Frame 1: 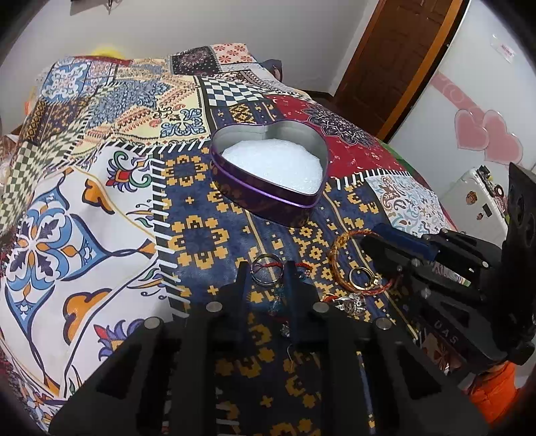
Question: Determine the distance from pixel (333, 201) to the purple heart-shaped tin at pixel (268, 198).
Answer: 67 millimeters

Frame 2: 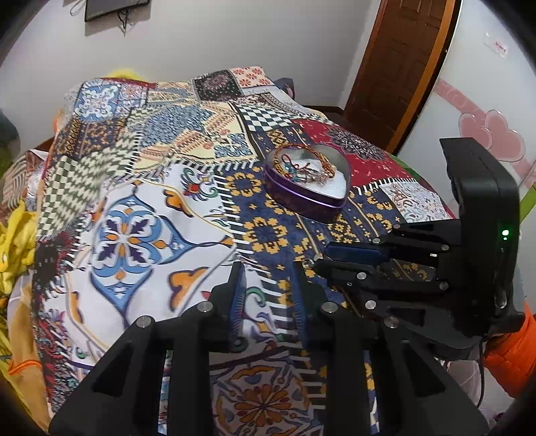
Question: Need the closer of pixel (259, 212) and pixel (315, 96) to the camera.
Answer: Pixel (259, 212)

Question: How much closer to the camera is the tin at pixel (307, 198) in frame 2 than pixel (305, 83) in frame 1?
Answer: 1472 millimeters

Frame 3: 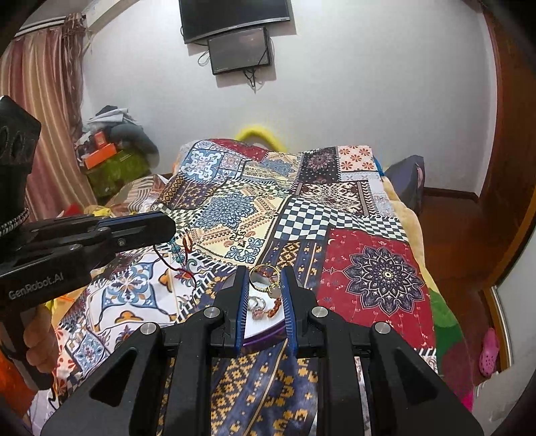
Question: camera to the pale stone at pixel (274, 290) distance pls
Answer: 228 millimeters

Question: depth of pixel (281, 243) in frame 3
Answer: 333 millimeters

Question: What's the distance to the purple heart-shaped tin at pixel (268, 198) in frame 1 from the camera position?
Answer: 138 millimeters

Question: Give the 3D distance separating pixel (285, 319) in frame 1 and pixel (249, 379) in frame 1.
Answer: 43 millimeters

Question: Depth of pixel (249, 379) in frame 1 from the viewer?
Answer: 77 millimeters

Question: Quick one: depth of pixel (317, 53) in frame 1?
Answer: 1368 millimeters

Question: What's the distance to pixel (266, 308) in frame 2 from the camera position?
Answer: 126 millimeters

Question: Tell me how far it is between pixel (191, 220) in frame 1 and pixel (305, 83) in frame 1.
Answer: 2036 millimeters

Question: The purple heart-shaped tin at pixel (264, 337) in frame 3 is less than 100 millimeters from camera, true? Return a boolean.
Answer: False

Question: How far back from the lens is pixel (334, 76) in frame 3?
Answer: 1024 millimeters

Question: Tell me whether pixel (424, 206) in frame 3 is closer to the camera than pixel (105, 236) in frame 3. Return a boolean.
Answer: False

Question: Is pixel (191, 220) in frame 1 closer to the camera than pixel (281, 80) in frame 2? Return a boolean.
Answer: True

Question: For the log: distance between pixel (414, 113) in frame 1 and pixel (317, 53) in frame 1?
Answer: 1117 millimeters

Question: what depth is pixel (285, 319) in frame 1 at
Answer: 111 millimeters

